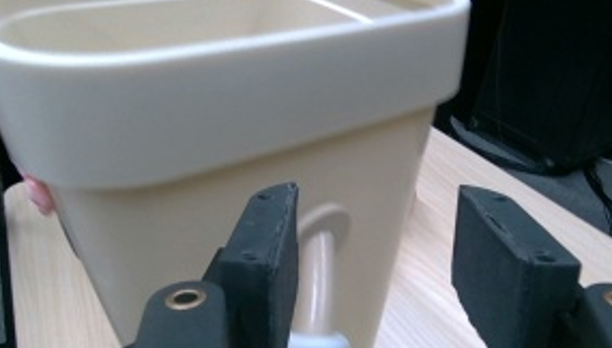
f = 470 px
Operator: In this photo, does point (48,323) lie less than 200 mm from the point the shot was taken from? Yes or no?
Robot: No
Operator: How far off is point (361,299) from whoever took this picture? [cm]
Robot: 24.2 cm or so.
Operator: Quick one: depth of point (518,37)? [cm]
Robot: Point (518,37) sits about 160.8 cm away.
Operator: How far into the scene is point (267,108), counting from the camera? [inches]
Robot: Point (267,108) sits about 5.5 in away.
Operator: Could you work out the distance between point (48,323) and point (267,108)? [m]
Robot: roughly 0.384 m
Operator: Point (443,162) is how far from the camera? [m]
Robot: I'd estimate 0.665 m.
